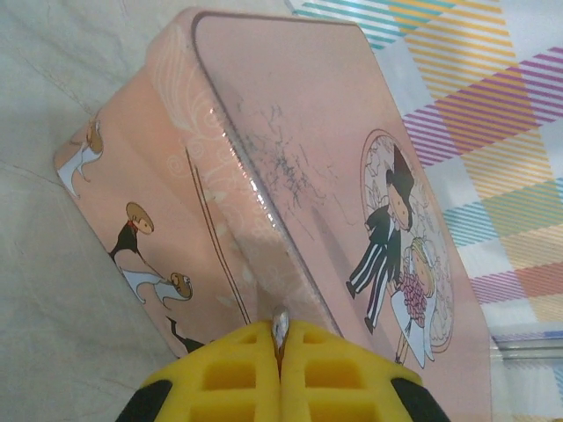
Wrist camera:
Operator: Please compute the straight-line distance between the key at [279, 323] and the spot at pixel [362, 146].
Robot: 100 mm
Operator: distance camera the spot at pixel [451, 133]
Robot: 431 mm
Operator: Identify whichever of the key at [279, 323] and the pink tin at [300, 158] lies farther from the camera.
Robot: the pink tin
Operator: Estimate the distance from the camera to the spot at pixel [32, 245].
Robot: 121 mm
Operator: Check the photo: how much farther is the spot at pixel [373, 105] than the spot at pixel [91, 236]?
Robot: 50 mm
